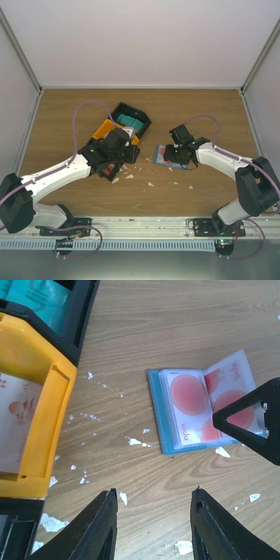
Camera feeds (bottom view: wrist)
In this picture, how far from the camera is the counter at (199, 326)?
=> Close to 32.8 centimeters.
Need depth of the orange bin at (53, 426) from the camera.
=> Roughly 19.8 centimeters from the viewpoint.
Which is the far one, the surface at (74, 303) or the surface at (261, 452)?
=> The surface at (74, 303) sits farther back.
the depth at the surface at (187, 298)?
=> Around 33.5 centimeters.
